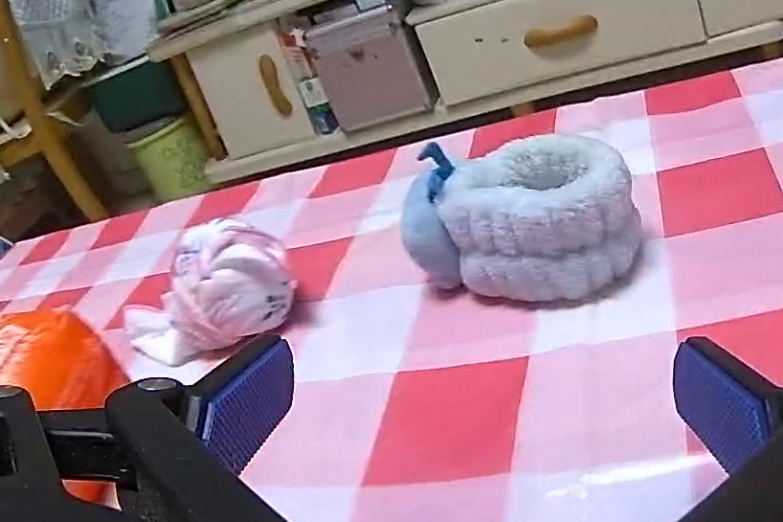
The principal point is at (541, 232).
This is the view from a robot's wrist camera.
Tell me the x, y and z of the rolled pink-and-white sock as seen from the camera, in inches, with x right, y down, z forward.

(-4.6, 2.0, 11.6)

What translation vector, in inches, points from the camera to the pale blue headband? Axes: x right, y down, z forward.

(0.6, 0.7, 9.8)

